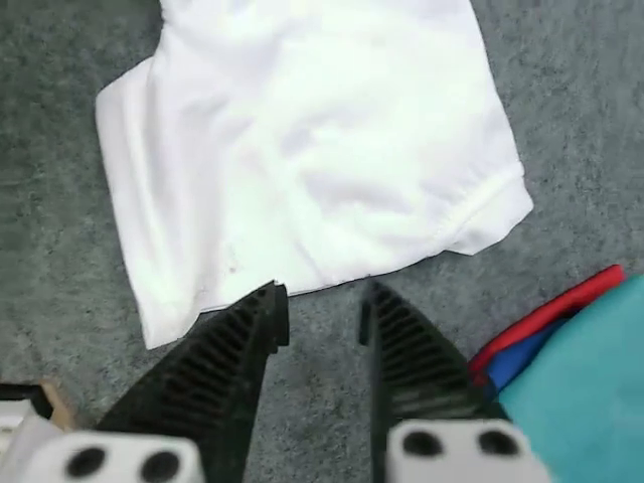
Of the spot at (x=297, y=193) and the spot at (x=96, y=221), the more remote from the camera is the spot at (x=297, y=193).
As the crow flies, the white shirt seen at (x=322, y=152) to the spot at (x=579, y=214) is 18.3 cm.
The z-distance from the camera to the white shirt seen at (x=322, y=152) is 23.5 cm.
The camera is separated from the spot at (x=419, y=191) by 25.7 cm.
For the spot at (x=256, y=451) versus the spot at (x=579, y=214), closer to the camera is the spot at (x=256, y=451).
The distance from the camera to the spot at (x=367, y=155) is 24.4 cm.
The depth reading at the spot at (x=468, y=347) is 27.9 cm.
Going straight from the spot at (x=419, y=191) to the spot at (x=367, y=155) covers 3.8 cm.
